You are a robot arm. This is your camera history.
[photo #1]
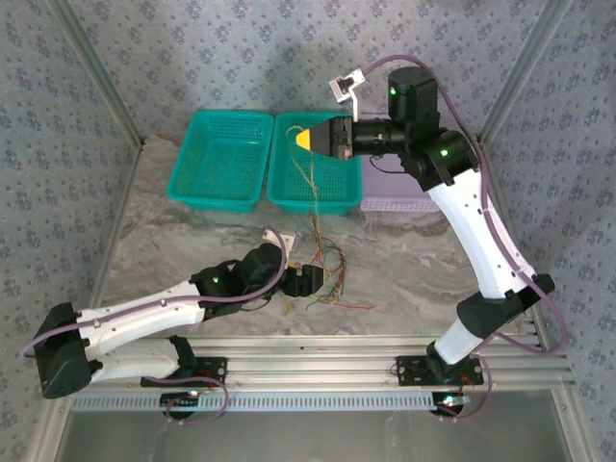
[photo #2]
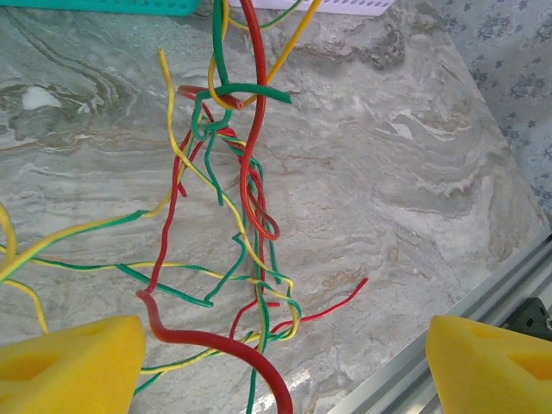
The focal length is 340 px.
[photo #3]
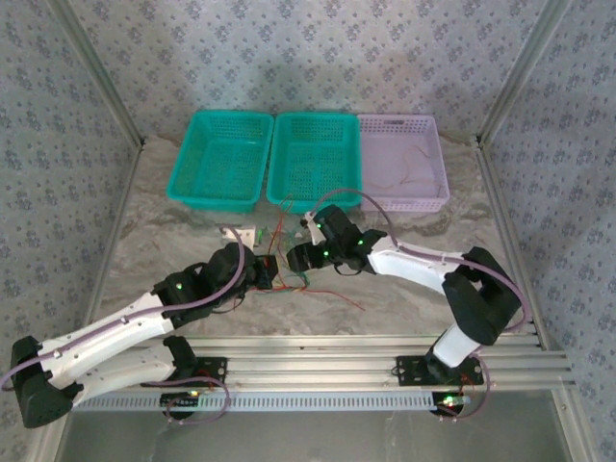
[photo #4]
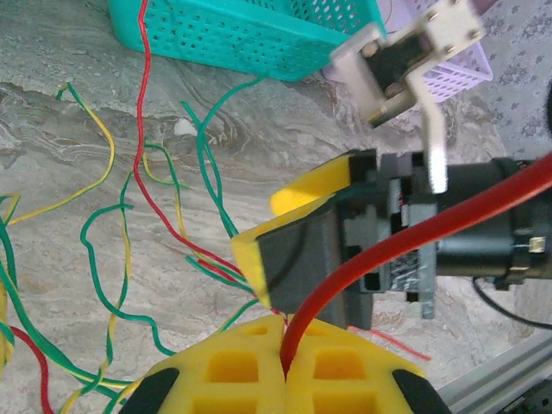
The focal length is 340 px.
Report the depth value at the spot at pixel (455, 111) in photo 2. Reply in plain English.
The z-distance from the camera to the spot at pixel (455, 111) in photo 2 is 48.1 cm.
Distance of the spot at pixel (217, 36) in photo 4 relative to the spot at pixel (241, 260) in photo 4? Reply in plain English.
Taking depth into account, the spot at pixel (241, 260) in photo 4 and the spot at pixel (217, 36) in photo 4 are 21.0 cm apart.
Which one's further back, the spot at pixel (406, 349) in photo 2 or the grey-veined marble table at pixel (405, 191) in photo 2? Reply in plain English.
Measured from the camera, the farther of the spot at pixel (406, 349) in photo 2 and the grey-veined marble table at pixel (405, 191) in photo 2 is the grey-veined marble table at pixel (405, 191) in photo 2.
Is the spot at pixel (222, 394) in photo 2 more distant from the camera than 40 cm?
No
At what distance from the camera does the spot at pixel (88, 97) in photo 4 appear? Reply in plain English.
The distance from the camera to the spot at pixel (88, 97) in photo 4 is 27.2 cm.
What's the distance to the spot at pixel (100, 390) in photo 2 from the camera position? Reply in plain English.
Looking through the camera, the spot at pixel (100, 390) in photo 2 is about 7.4 cm away.
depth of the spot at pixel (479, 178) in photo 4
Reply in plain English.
The distance from the camera to the spot at pixel (479, 178) in photo 4 is 15.2 cm.
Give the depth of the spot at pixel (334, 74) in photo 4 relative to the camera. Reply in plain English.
The spot at pixel (334, 74) in photo 4 is at a depth of 41.4 cm.
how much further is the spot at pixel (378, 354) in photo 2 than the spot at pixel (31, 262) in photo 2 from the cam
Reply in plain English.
Taking the spot at pixel (31, 262) in photo 2 as the reference, the spot at pixel (378, 354) in photo 2 is farther away by 9.3 cm.
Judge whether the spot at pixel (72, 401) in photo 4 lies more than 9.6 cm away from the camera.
Yes
